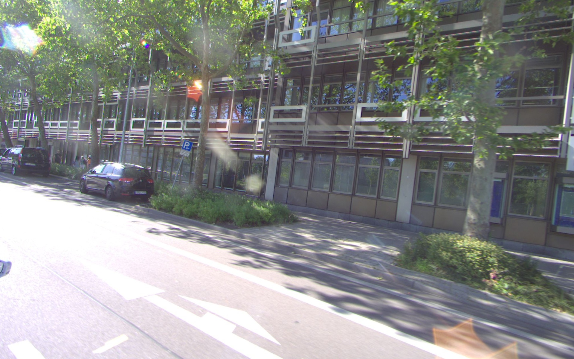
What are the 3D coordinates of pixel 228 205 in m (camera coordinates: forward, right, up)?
(11.03, -2.25, -0.66)

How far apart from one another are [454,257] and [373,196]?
784 centimetres

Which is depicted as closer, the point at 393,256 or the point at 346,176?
the point at 393,256

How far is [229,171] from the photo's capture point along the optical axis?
120 feet

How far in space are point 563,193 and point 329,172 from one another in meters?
9.37

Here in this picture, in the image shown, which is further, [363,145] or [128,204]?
[363,145]

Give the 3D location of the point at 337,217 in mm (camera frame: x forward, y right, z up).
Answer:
(15118, 2548, -1491)

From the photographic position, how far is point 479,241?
651 cm

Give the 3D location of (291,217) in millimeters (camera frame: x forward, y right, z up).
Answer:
(12159, 140, -1181)

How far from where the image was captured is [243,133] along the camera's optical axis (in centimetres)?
2183

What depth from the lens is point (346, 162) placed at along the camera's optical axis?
1681 cm

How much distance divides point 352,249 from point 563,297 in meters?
4.30

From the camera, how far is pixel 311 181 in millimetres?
16039

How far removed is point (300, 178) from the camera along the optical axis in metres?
16.5

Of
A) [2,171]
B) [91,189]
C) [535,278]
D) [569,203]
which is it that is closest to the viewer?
[535,278]

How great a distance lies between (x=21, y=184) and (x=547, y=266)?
21280 millimetres

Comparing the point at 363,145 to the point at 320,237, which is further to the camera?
the point at 363,145

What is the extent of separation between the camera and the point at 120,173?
12.4 metres

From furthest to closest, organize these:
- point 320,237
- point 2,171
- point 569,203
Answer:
point 2,171
point 569,203
point 320,237

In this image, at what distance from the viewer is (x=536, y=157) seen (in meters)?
10.9

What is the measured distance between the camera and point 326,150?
51.4 ft

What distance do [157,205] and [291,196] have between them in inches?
286

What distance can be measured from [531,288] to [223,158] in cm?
2024
